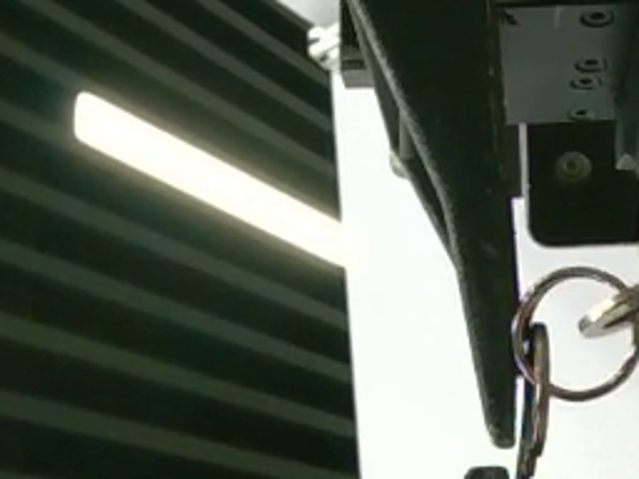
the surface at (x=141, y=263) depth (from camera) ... 111.7 inches
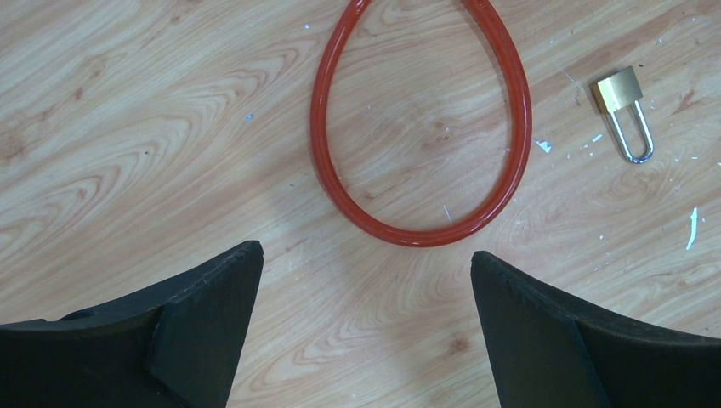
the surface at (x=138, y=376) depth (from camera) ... 2.8 inches
